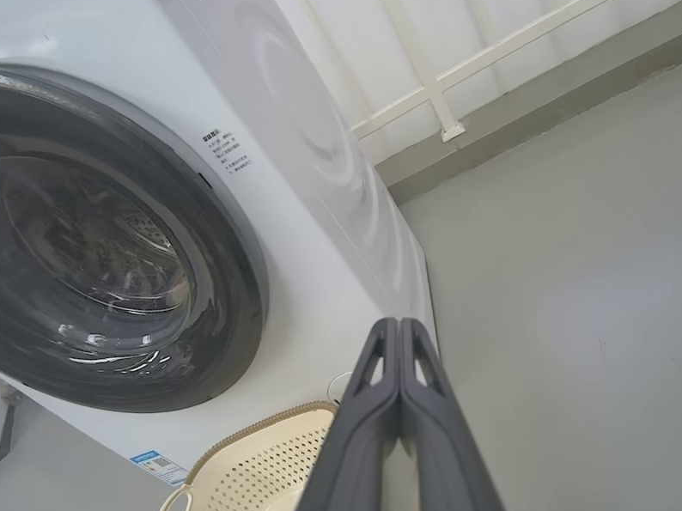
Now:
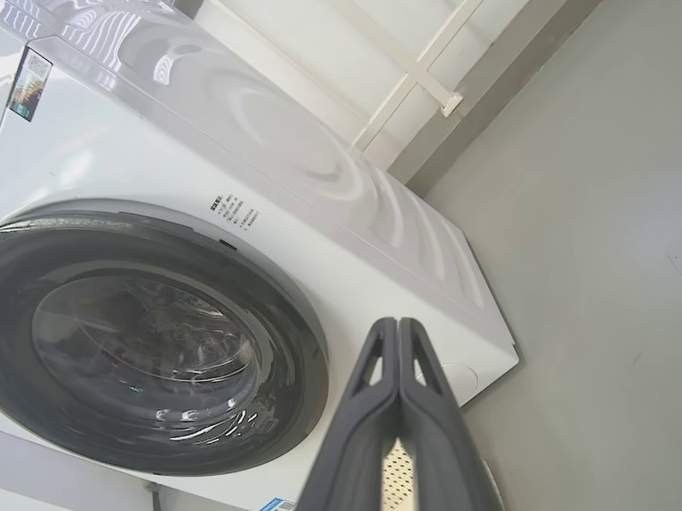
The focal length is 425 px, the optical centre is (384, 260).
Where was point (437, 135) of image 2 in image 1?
[431, 155]
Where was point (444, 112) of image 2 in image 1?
[443, 137]
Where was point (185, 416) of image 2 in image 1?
[90, 339]
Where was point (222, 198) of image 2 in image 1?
[219, 133]
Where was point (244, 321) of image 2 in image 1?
[190, 260]
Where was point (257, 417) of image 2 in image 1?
[169, 360]
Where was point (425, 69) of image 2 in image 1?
[440, 91]
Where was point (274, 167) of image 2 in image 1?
[278, 122]
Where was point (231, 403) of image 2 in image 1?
[146, 340]
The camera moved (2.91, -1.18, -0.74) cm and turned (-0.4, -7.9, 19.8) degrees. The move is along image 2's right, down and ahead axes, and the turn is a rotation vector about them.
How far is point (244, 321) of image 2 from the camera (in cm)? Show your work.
Match in image 1: (190, 260)
Lens distortion: small
Corrected for the turn = (190, 260) rotated by (0.4, 7.9, -19.8) degrees = (266, 310)
Disparity in x = 266 − 244 = 22 px
Pixels from centre = 266 − 384 = -118 px
Depth = (focal length × move right − pixels from centre × move ahead) ÷ disparity = (425 × 2.91 − (-118) × (-0.74)) ÷ 22 = (1236.75 − 87.32) ÷ 22 = 1149.43 ÷ 22 = 52.2 cm
